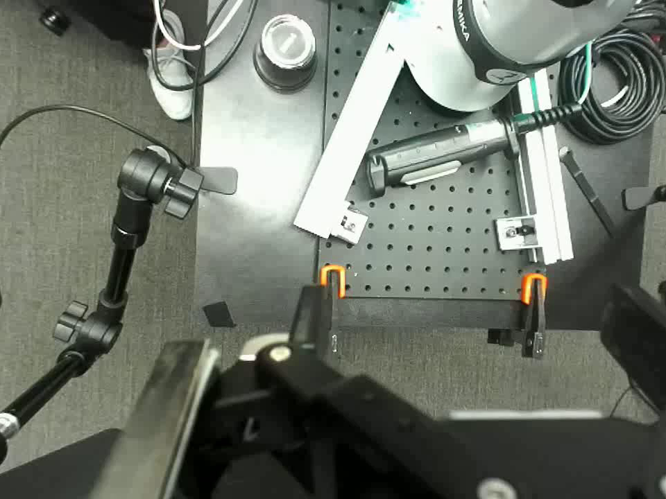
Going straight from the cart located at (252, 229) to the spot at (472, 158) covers 28.5 centimeters.
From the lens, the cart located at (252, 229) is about 63.5 centimeters away.
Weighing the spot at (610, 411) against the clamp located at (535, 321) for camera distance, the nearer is the clamp located at (535, 321).
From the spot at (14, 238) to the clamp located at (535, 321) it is 122.6 centimeters.
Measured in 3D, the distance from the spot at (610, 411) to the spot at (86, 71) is 176.1 centimeters.
